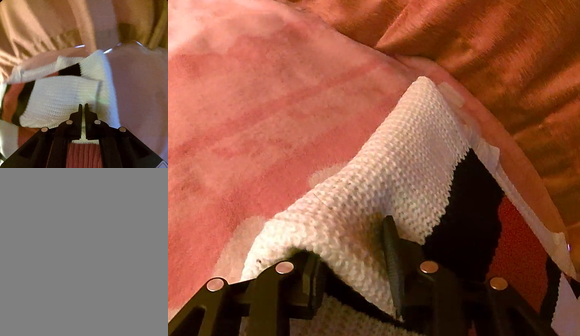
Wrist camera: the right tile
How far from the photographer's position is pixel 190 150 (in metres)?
0.10

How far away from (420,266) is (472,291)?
0.02 metres

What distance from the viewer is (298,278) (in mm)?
73

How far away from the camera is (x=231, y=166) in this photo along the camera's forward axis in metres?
0.11

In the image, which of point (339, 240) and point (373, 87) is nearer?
point (339, 240)

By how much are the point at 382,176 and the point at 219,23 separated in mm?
200

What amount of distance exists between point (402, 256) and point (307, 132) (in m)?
0.10

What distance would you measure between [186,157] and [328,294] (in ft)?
0.32

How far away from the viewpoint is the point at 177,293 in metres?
0.06

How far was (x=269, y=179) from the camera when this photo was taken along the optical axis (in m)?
0.11

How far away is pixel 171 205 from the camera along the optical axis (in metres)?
0.08

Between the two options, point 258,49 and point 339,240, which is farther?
point 258,49

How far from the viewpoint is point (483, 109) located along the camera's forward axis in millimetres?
285

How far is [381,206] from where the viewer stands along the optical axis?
111mm

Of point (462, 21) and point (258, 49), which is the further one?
point (462, 21)

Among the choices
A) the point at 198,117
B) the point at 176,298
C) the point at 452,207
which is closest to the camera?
the point at 176,298

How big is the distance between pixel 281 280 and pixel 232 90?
0.12 m

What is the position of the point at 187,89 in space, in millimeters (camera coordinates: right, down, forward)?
(-118, -50, 109)

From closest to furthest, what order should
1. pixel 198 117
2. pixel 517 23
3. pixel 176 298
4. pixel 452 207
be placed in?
pixel 176 298 < pixel 198 117 < pixel 452 207 < pixel 517 23

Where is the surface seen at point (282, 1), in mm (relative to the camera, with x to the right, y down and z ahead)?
(-101, -190, 205)

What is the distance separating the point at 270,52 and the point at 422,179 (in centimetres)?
15.4

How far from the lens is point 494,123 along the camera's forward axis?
290 millimetres

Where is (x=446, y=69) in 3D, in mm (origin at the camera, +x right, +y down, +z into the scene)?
(95, -125, 272)
